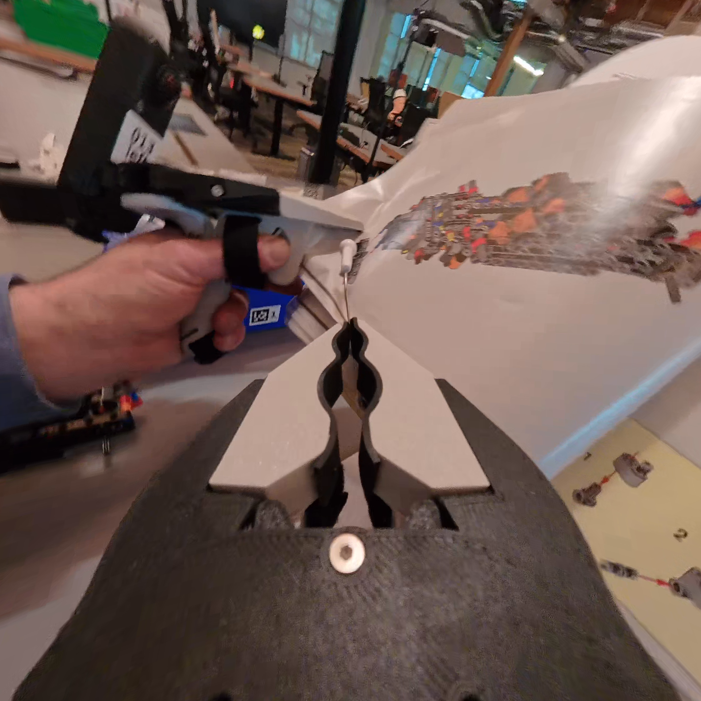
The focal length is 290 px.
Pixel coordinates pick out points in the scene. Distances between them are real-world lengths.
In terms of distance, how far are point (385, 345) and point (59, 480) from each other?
0.950 feet

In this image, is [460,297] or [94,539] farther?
[94,539]

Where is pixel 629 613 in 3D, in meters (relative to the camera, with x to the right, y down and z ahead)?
(0.094, 0.089, 0.099)

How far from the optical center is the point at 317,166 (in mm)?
807

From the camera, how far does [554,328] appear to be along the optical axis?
0.12 m

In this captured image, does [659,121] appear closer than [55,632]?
Yes

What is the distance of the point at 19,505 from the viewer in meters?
0.21

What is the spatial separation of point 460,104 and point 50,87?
131.7cm

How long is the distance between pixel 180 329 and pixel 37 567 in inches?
7.17

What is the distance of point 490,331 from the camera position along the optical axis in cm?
12.8

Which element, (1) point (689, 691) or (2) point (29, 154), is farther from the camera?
(2) point (29, 154)

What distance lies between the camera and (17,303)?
0.15 metres

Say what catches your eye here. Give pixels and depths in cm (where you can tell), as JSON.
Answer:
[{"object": "lifted page", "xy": [531, 322], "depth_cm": 12.2}, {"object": "blue bin", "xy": [265, 311], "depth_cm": 38.2}, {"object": "yellow booklet page", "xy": [625, 512], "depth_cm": 10.9}, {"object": "partly built black Lego assembly", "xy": [76, 421]}]

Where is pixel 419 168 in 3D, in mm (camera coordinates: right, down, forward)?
(49, -129, 209)

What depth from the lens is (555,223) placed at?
0.14m

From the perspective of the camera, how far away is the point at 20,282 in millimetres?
167

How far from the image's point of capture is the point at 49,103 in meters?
0.78

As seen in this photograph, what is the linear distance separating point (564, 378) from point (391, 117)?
19.114 ft
